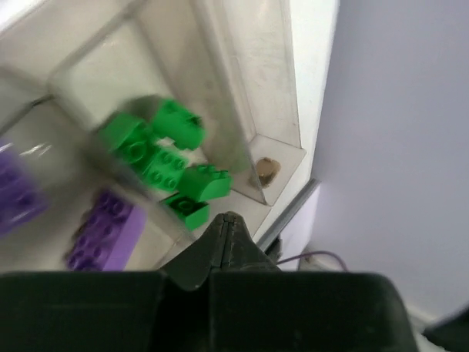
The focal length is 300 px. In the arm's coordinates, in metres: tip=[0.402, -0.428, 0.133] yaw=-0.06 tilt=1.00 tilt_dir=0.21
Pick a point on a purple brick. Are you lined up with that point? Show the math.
Purple brick: at (108, 238)
Spot straight below the gripper: (118, 167)
Offset right in the picture ≈ -0.025 m
Offset up in the picture ≈ -0.039 m
Picture right, in the arm's axes = (cos(yaw), sin(yaw)) = (cos(-0.06), sin(-0.06)) = (0.998, -0.060)
Picture up, in the arm's axes = (-sin(yaw), cos(yaw)) = (0.060, 0.998)
Move = offset right · picture right + offset up · picture up = -0.025 · (0.998, -0.060) + (-0.039) · (0.060, 0.998) = (-0.027, -0.037) m
New position = tip + move = (0.402, -0.428) + (-0.027, -0.037) = (0.375, -0.465) m
Distance to move = √((-0.027)² + (-0.037)²) = 0.046 m
Lined up (within 0.02 m)? 0.046 ≥ 0.02, so no
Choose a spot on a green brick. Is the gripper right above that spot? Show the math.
Green brick: at (202, 184)
Spot straight below the gripper: (118, 167)
Offset right in the picture ≈ 0.063 m
Offset up in the picture ≈ -0.048 m
Picture right, in the arm's axes = (cos(yaw), sin(yaw)) = (cos(-0.06), sin(-0.06)) = (0.998, -0.060)
Picture up, in the arm's axes = (-sin(yaw), cos(yaw)) = (0.060, 0.998)
Move = offset right · picture right + offset up · picture up = 0.063 · (0.998, -0.060) + (-0.048) · (0.060, 0.998) = (0.060, -0.052) m
New position = tip + move = (0.402, -0.428) + (0.060, -0.052) = (0.462, -0.480) m
Distance to move = √(0.060² + (-0.052)²) = 0.079 m
Lined up (within 0.02 m)? 0.079 ≥ 0.02, so no
